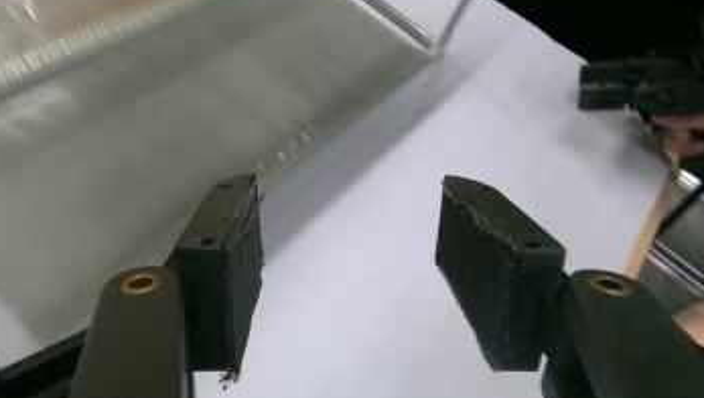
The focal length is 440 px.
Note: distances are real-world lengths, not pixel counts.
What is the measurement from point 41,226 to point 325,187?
0.202 m

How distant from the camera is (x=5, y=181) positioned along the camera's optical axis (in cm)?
28.1

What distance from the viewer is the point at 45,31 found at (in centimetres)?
35.6

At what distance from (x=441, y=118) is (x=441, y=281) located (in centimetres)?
17.2

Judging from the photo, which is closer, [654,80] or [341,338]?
[341,338]

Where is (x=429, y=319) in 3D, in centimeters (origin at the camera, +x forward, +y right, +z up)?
(32.3, 5.6, -8.8)

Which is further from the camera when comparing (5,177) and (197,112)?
(197,112)

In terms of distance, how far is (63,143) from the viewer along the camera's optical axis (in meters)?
0.308

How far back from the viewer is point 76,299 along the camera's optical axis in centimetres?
25.7

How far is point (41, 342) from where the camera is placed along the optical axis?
23.9 centimetres

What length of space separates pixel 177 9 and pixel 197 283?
412 mm

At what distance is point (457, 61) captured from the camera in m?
0.495

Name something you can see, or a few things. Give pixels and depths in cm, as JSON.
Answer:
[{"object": "rack", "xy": [98, 126], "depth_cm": 32.4}]

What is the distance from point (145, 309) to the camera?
0.064 meters

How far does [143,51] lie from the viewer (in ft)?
1.225

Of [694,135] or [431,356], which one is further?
[694,135]

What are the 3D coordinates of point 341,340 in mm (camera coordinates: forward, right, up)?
(296, -7, -96)

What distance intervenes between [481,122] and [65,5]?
1.319 ft
